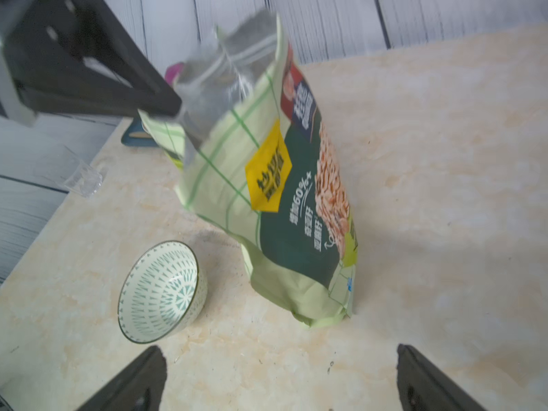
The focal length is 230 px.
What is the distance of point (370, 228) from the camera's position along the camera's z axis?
0.272 meters

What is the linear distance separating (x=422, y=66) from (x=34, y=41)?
0.446m

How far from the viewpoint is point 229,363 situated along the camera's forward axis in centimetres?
26.1

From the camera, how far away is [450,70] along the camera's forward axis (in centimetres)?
33.9

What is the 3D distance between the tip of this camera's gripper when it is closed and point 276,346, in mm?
183

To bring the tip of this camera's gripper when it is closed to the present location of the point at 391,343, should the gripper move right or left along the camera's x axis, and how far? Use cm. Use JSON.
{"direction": "right", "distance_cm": 10.9}

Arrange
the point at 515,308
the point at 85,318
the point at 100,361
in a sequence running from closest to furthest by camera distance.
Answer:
the point at 515,308 → the point at 100,361 → the point at 85,318

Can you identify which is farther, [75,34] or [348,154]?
[348,154]

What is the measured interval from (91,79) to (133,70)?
0.022 m

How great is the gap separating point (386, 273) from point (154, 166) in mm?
487

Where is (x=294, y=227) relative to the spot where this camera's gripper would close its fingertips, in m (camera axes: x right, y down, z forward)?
(0.008, -0.042, 0.045)

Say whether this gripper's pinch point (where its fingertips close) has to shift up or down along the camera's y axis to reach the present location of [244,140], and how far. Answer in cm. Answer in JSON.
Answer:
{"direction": "up", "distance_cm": 8.2}

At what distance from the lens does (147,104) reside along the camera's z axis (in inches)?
5.80

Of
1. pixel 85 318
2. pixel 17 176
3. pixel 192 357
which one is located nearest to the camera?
pixel 192 357

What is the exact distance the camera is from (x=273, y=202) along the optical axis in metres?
0.125

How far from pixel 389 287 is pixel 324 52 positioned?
0.443m

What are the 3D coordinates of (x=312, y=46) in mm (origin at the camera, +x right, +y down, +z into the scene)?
(80, -299, 479)

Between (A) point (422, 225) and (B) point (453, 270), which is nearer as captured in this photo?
(B) point (453, 270)

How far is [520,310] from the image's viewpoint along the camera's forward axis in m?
0.187

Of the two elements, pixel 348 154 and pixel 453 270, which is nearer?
pixel 453 270

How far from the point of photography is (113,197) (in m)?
0.516

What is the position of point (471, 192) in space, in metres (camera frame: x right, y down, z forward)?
(0.221, -0.013, 0.247)

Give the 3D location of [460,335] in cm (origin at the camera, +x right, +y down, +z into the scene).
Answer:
(16.8, 10.9, 19.4)

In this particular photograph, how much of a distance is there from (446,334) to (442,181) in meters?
0.158

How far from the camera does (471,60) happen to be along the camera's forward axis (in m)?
0.333

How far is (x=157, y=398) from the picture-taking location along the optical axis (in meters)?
0.085

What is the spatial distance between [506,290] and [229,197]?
0.260 meters
